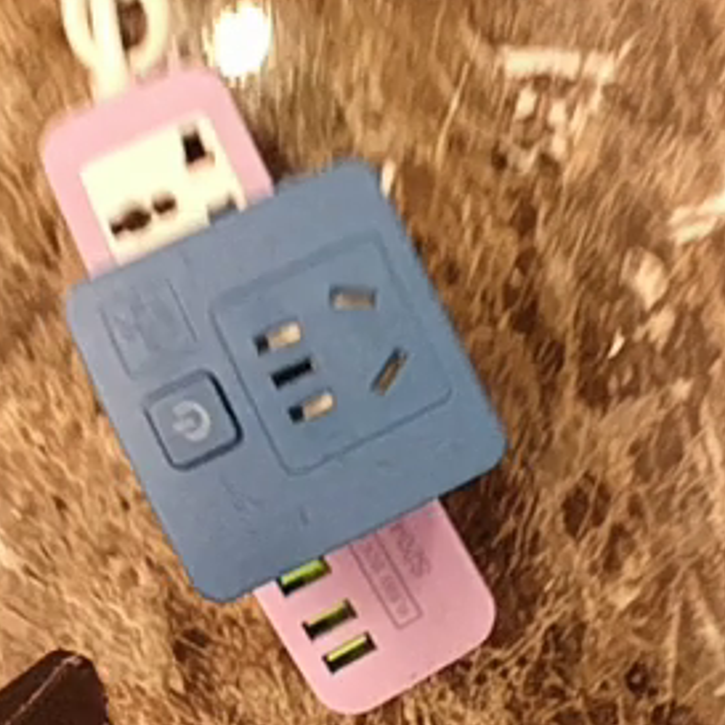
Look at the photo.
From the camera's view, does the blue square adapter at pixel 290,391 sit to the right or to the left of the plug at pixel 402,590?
left
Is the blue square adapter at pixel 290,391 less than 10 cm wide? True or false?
true
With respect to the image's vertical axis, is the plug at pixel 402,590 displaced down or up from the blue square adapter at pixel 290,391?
down
